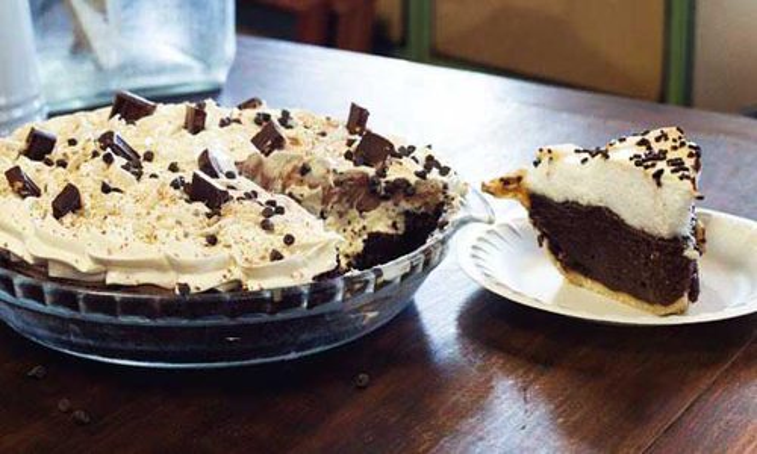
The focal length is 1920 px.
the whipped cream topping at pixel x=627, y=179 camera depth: 37.5 in
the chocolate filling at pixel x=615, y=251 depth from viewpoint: 38.4 in
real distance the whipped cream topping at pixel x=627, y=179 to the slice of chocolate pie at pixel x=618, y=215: 0.9 in
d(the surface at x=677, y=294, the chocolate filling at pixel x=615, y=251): 1.6 in
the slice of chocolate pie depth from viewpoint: 38.1 in
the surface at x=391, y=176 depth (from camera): 37.8 in
